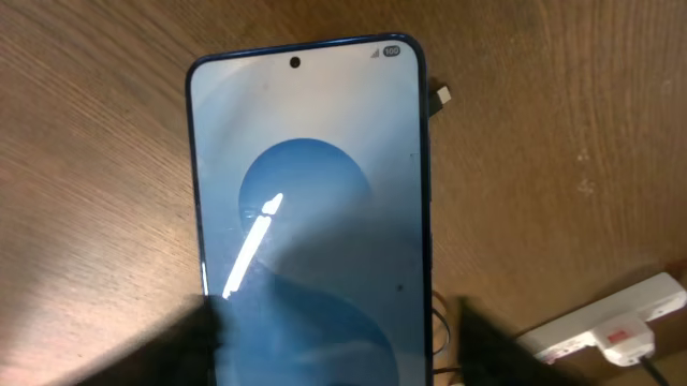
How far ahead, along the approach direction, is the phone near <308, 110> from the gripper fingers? Looks like 0.011 meters.
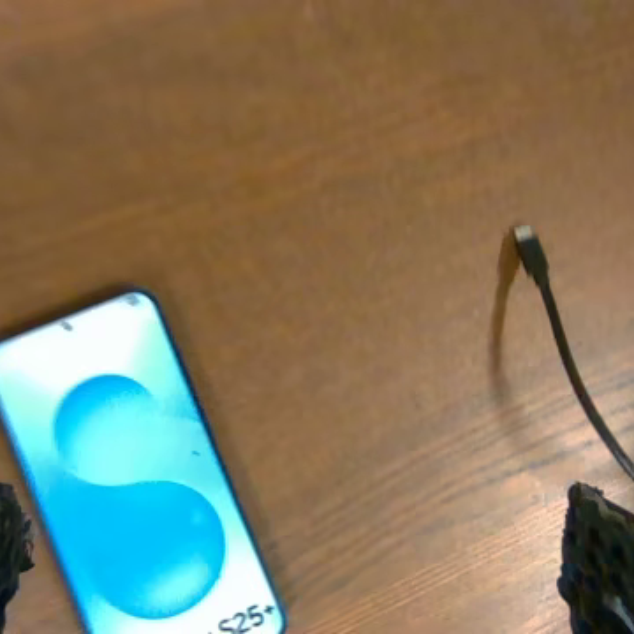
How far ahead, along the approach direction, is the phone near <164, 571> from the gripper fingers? Looks like 0.093 meters.
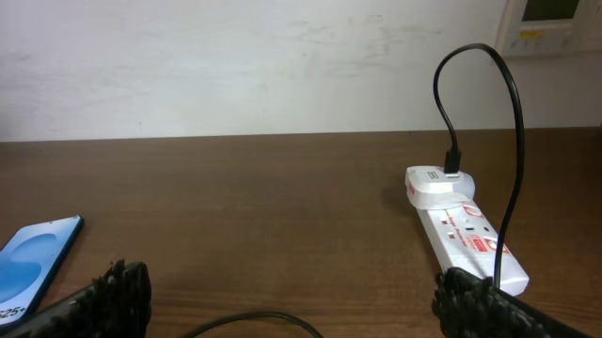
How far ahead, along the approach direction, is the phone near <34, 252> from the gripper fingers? Looks like 0.198 meters.
